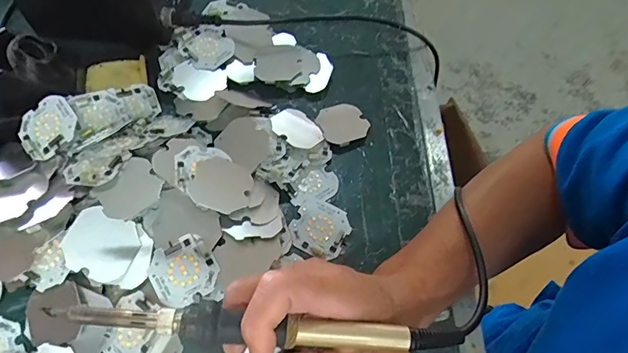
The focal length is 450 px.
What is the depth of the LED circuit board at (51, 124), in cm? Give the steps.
Edge pixels: (24, 149), (72, 108)
Physical size ~ 5.1 cm
Size in the image = sqrt((72 - 24)**2 + (149 - 108)**2) = 63 px
Distance = focal length * physical size / size in the image = 450 * 5.1 / 63 = 36.4 cm
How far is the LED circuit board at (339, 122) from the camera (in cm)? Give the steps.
Edge pixels: (324, 137), (368, 120)
Physical size ~ 4.5 cm
Size in the image = sqrt((368 - 324)**2 + (137 - 120)**2) = 47 px
Distance = focal length * physical size / size in the image = 450 * 4.5 / 47 = 43.1 cm
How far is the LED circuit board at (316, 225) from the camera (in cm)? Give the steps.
Edge pixels: (289, 224), (341, 251)
Physical size ~ 4.9 cm
Size in the image = sqrt((341 - 289)**2 + (251 - 224)**2) = 59 px
Distance = focal length * physical size / size in the image = 450 * 4.9 / 59 = 37.4 cm
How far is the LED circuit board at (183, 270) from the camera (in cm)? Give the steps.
Edge pixels: (151, 286), (213, 255)
Physical size ~ 5.1 cm
Size in the image = sqrt((213 - 151)**2 + (286 - 255)**2) = 69 px
Distance = focal length * physical size / size in the image = 450 * 5.1 / 69 = 33.3 cm
